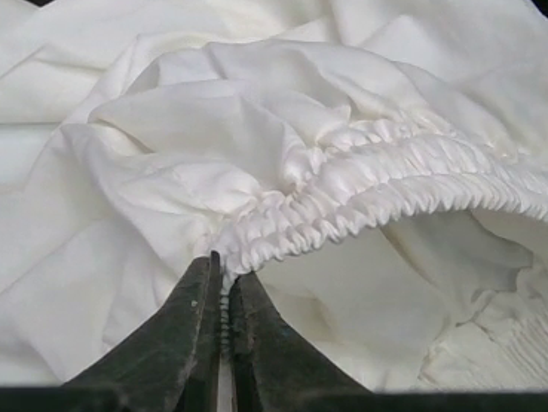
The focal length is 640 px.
**Depth-wise, which is further back, pixel <340, 266> or pixel <9, 103>?**
pixel <9, 103>

**Depth-wise, which is further back, pixel <401, 204> or pixel <385, 269>?**
pixel <385, 269>

**Depth-wise, which is further back, pixel <269, 58> or pixel <467, 69>?**
pixel <467, 69>

